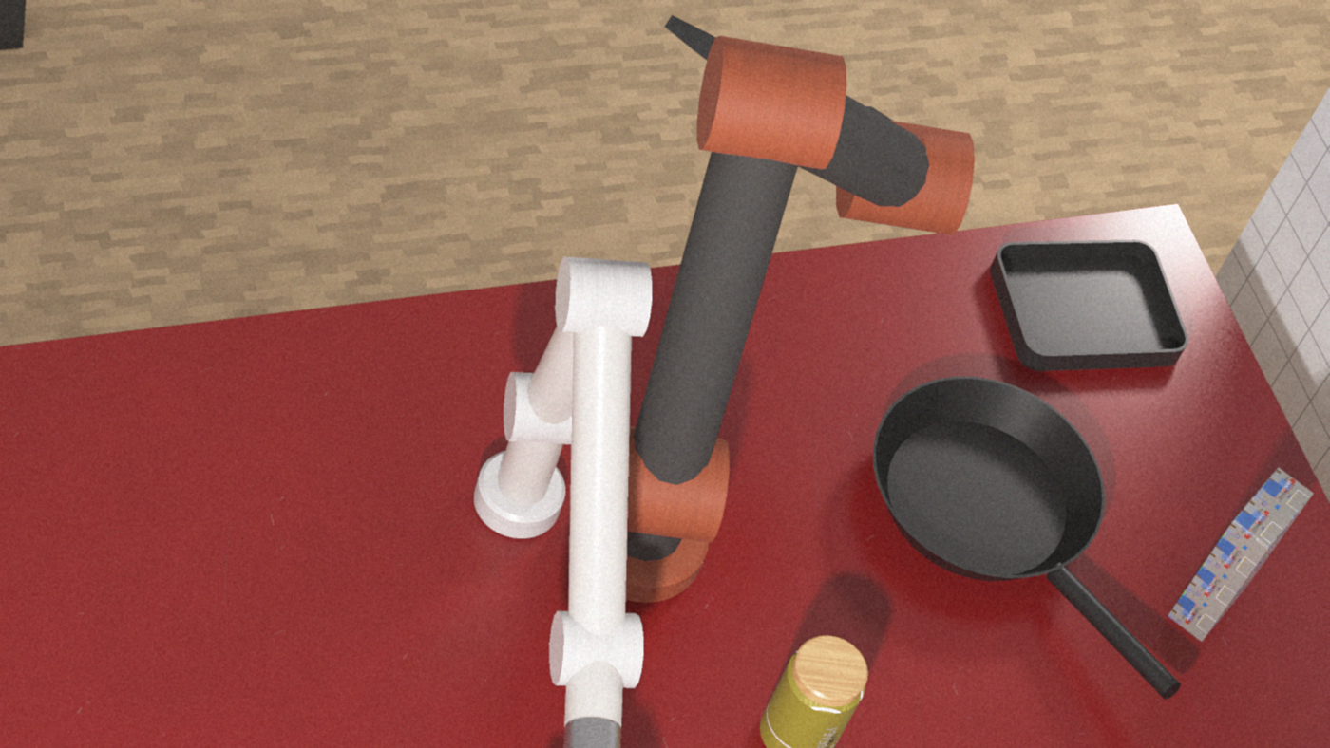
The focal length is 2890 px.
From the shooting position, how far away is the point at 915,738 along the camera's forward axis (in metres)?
2.708

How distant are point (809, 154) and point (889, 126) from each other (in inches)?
7.43

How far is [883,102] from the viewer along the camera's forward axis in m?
4.349

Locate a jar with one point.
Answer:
[815,695]

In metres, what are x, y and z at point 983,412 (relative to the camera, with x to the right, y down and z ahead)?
(0.325, 0.039, 2.939)

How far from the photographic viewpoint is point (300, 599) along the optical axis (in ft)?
8.695

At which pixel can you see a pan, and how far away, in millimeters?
(999,494), 2896 millimeters

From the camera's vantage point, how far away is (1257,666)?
112.00 inches

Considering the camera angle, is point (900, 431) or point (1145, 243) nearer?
point (900, 431)

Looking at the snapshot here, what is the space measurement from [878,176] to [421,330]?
1.779 feet

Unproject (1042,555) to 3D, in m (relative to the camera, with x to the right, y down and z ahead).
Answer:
(0.375, 0.180, 2.862)

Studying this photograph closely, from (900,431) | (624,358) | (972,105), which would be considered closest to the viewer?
(624,358)

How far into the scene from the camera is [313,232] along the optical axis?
396.5 centimetres

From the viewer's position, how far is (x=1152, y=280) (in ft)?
10.213

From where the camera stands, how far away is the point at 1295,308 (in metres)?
3.230

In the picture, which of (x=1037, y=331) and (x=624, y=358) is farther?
(x=1037, y=331)

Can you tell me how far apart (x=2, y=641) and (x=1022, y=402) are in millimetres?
1042

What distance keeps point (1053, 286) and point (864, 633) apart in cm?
51.4

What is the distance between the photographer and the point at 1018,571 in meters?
2.844
